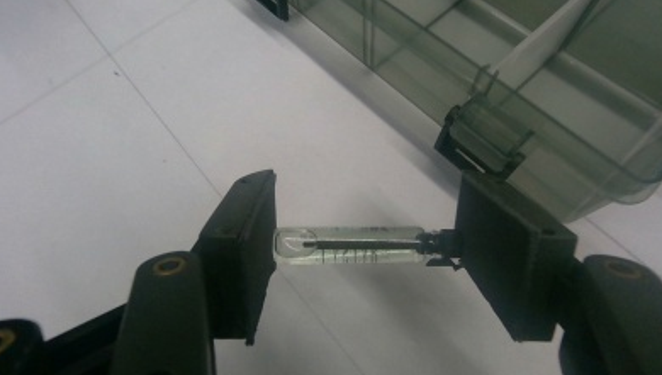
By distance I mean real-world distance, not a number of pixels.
The spot at (374,107) lies at a distance from the spot at (343,182) of about 36 mm.
From the viewpoint of this photo, the spot at (398,350) is 118 mm away.
The distance from the camera to the spot at (31,46) is 181 mm.
A straight line from the spot at (562,270) to the spot at (336,204) would be 83 mm long.
Of the spot at (336,204) and the spot at (562,270), the one nearer the lens is the spot at (562,270).
When the spot at (187,29) and the spot at (343,182) are compared by distance to the camera, the closer is the spot at (343,182).
The camera is separated from the spot at (374,107) by 153 mm.
